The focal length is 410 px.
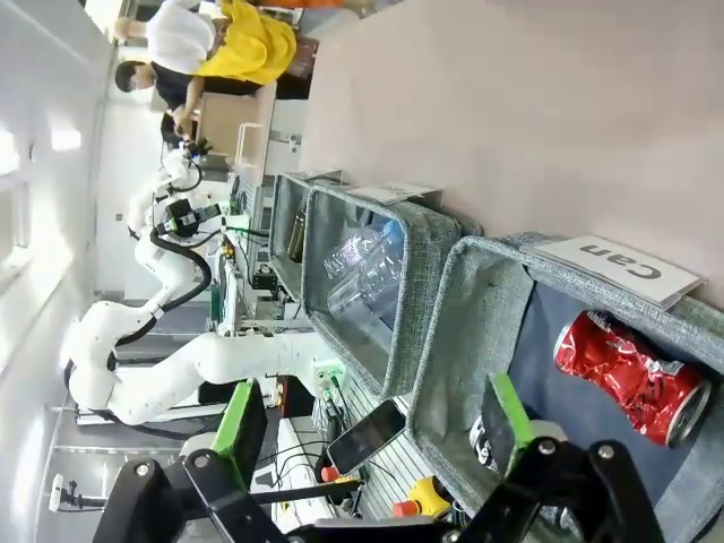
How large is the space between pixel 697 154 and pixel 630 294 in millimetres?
130

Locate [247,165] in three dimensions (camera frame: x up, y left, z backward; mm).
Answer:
(641, 652, -2197)

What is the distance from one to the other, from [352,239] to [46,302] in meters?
3.808

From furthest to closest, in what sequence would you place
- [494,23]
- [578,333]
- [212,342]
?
[212,342] > [494,23] > [578,333]

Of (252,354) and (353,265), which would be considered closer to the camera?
(353,265)

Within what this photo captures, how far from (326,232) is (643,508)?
0.624 metres

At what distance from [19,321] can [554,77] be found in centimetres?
359.7

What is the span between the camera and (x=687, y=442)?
210mm

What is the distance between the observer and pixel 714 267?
0.209 meters

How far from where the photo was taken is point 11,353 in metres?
2.227

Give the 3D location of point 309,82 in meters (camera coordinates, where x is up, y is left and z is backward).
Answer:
(1.230, 0.333, -2.347)

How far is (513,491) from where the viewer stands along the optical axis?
8.4cm

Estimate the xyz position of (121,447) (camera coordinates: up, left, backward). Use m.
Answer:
(-1.516, 2.175, -3.045)

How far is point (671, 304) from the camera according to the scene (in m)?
0.187

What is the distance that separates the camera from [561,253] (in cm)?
26.5

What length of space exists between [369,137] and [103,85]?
5456mm

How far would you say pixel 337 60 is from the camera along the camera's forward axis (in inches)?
32.42

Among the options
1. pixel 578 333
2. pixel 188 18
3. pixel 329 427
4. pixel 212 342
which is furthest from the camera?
pixel 188 18

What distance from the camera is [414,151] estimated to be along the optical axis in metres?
0.561

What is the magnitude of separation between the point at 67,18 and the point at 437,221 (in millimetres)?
4263

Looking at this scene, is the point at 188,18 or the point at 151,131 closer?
the point at 188,18

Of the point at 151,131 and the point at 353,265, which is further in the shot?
the point at 151,131

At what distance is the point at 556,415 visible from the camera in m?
0.331
